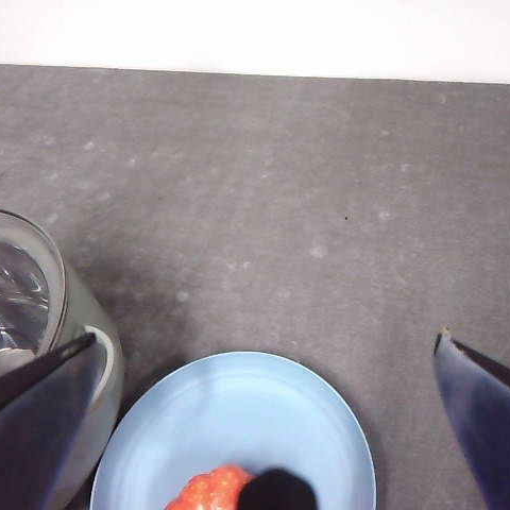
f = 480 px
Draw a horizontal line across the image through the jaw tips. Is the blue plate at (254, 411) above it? no
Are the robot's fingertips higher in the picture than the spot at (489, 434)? yes
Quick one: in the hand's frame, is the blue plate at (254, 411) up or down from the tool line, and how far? down by 190 millimetres
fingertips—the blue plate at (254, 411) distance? 278 millimetres
